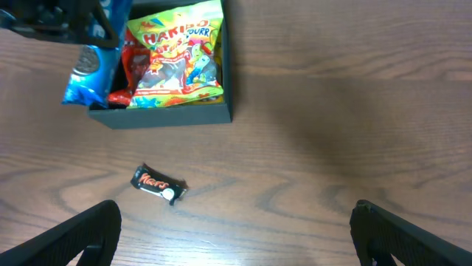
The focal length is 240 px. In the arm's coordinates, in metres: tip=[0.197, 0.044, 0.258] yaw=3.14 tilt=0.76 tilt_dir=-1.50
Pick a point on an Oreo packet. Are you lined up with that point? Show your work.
Oreo packet: pixel (91, 81)
Spot straight below the gripper: (247, 216)
Offset right in the picture ≈ -0.181 m
Offset up in the picture ≈ 0.149 m
Picture right, in the arm's axes = (cos(yaw), sin(yaw)) = (cos(3.14), sin(3.14)) = (-1.000, 0.002)
Picture up, in the arm's axes = (-sin(yaw), cos(yaw)) = (-0.002, -1.000)
Move = offset right × picture right + offset up × picture up = -0.181 × (-1.000, 0.002) + 0.149 × (-0.002, -1.000) = (0.181, -0.149) m
Goal = tip + move = (0.197, 0.044) + (0.181, -0.149) = (0.378, -0.105) m
Length of the move = √(0.181² + (-0.149)²) = 0.234 m
Lined up (within 0.02 m)? 0.234 ≥ 0.02, so no
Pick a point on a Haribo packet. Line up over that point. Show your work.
Haribo packet: pixel (178, 32)
Spot straight below the gripper: (247, 216)
Offset right in the picture ≈ -0.098 m
Offset up in the picture ≈ 0.255 m
Picture right, in the arm's axes = (cos(yaw), sin(yaw)) = (cos(3.14), sin(3.14)) = (-1.000, 0.002)
Picture up, in the arm's axes = (-sin(yaw), cos(yaw)) = (-0.002, -1.000)
Move = offset right × picture right + offset up × picture up = -0.098 × (-1.000, 0.002) + 0.255 × (-0.002, -1.000) = (0.097, -0.255) m
Goal = tip + move = (0.197, 0.044) + (0.097, -0.255) = (0.294, -0.211) m
Length of the move = √(0.097² + (-0.255)²) = 0.273 m
Lined up before moving (within 0.02 m)? 0.273 ≥ 0.02, so no
